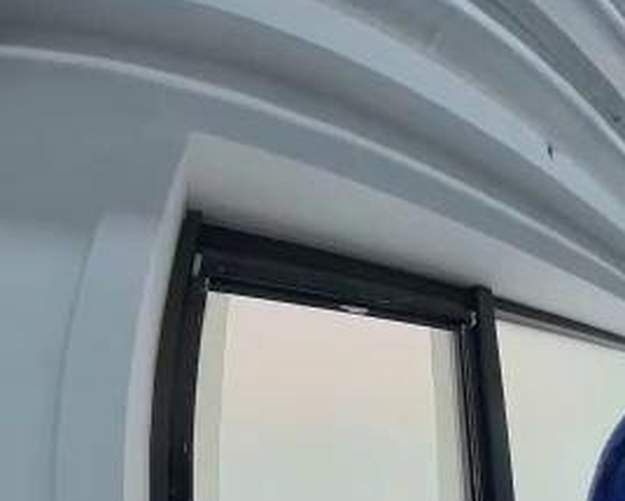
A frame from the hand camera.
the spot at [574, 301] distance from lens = 1149 mm
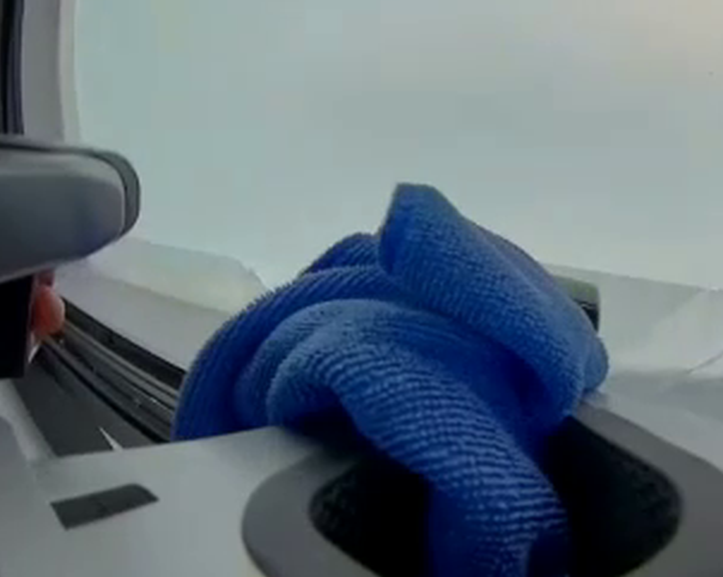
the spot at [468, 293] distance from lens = 79 mm
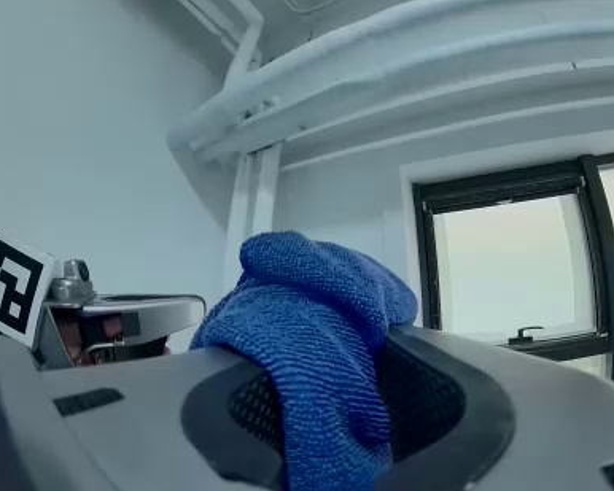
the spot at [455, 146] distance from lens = 818 mm
